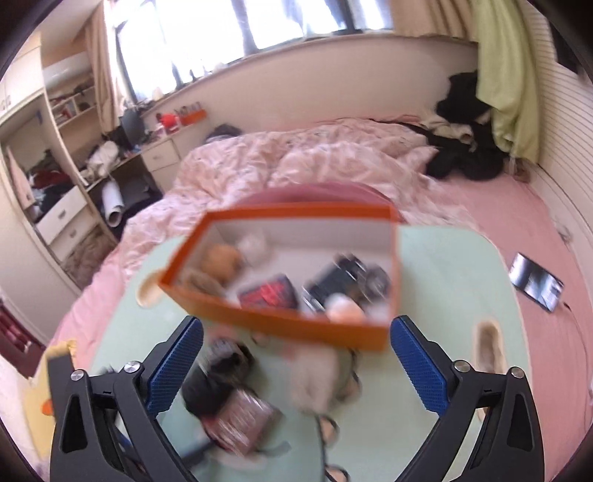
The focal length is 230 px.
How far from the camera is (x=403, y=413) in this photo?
0.132 metres

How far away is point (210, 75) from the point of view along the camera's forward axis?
119.4cm

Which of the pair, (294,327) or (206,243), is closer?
(294,327)

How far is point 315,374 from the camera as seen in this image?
144mm

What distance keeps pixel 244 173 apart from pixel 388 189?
49.9cm

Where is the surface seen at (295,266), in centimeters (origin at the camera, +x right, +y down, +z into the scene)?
(-0.1, 3.0, 27.4)

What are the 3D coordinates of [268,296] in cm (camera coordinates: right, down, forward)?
(-2.7, 5.5, 22.0)

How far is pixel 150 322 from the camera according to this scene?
269 mm

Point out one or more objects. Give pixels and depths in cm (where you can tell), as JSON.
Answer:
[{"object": "pink quilt", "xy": [296, 159], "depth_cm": 65.7}, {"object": "phone", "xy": [536, 286]}, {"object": "pouch", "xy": [218, 375], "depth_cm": 16.7}, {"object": "orange box", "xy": [292, 274]}]

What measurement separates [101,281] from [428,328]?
1.083 metres

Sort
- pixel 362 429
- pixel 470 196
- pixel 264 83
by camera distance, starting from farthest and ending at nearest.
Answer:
pixel 264 83
pixel 470 196
pixel 362 429

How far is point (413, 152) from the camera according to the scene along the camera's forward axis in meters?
0.733

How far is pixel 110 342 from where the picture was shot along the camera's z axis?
0.832 feet

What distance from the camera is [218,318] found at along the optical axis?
9.03 inches

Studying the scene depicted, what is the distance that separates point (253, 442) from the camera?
127 millimetres

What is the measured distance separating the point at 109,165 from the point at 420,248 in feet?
7.047

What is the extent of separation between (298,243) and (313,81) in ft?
4.137

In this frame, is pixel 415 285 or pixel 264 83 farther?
pixel 264 83
